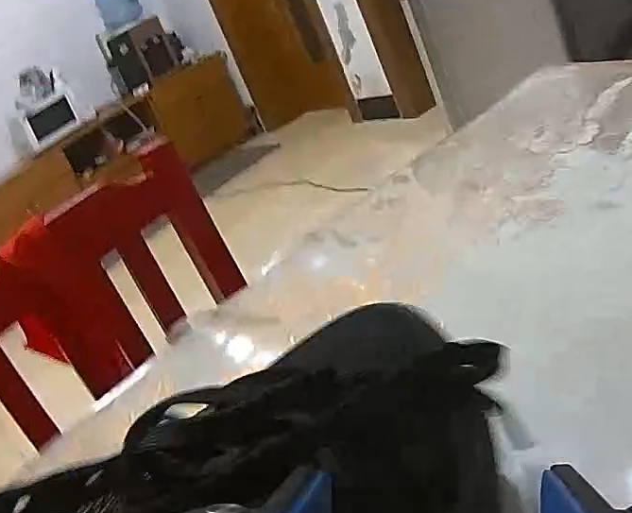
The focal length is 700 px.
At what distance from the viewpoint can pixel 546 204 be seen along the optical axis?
1.308ft

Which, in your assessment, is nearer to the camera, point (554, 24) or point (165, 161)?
point (165, 161)

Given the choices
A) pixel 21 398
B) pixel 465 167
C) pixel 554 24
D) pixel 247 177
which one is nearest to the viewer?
pixel 465 167

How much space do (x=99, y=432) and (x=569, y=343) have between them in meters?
0.264

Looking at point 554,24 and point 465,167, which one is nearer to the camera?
point 465,167

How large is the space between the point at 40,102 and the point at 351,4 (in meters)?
1.757

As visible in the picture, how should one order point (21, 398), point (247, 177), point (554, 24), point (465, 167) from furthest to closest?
point (247, 177)
point (554, 24)
point (21, 398)
point (465, 167)

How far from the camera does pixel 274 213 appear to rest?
290.2 cm

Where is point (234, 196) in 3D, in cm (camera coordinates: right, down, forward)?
(-39.1, -28.9, 336.6)

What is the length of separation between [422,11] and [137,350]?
1.611m

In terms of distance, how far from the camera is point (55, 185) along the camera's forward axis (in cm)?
354.7

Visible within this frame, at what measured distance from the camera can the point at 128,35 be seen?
12.267 feet

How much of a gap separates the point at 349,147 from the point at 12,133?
6.207 ft

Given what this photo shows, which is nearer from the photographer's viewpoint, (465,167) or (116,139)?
(465,167)

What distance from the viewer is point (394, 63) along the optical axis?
317.1 centimetres

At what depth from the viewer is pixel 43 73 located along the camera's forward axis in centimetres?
364.4

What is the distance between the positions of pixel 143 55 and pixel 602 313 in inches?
151.74

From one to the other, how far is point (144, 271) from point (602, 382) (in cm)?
68.4

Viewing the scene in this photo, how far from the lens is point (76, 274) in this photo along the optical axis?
80.1 cm

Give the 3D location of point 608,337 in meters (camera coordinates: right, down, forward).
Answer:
(0.120, 0.033, 0.273)

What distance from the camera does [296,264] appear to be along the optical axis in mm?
470

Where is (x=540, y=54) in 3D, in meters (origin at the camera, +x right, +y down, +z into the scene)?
(0.620, -0.583, 1.878)

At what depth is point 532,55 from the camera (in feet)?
6.245
